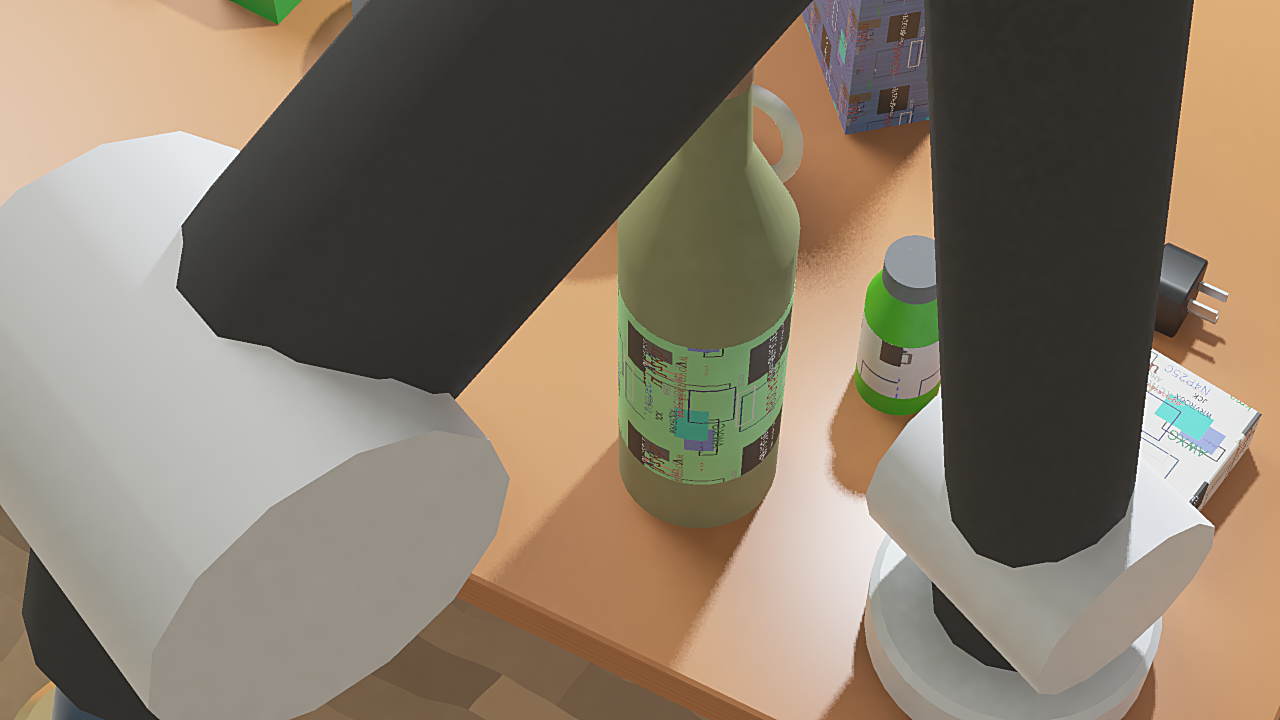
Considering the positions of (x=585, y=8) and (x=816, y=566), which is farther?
(x=816, y=566)

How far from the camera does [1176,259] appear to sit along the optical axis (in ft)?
3.87

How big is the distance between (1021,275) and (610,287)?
46.8cm

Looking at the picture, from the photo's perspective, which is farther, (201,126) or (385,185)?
(201,126)

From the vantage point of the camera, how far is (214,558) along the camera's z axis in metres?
0.52

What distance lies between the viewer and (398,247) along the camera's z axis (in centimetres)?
53.1

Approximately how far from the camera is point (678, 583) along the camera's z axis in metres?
1.12

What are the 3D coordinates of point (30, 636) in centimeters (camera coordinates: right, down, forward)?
(-15.4, 7.0, 61.0)

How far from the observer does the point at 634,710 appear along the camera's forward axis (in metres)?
1.87

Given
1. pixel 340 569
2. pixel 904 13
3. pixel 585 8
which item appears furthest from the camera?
pixel 904 13

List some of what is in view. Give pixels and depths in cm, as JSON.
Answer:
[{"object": "bottle", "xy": [901, 331], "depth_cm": 111.7}]

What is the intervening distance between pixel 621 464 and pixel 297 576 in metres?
0.60

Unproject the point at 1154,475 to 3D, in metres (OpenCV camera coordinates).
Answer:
(0.213, 0.048, 1.000)

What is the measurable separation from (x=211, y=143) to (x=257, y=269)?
0.224 ft

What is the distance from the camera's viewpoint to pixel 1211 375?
118.8 centimetres

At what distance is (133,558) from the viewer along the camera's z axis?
20.80 inches

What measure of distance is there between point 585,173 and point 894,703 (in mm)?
601

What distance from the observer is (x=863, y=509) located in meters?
1.15
